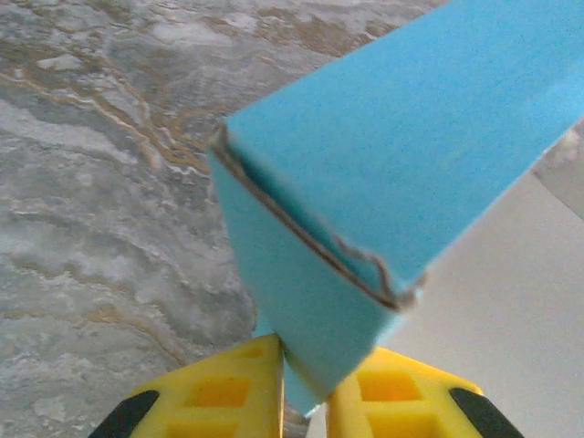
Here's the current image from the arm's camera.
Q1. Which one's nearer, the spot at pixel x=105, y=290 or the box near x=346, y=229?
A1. the box near x=346, y=229

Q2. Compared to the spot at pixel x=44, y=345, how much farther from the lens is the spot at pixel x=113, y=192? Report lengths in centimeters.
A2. 2.3 cm

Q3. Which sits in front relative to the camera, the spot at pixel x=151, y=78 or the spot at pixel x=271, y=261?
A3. the spot at pixel x=271, y=261

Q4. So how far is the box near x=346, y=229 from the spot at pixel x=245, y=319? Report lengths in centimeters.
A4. 11.6 cm

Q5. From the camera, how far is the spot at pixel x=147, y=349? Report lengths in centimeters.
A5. 13.7 cm

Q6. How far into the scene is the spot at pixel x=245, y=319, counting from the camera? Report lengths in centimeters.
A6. 15.1 cm

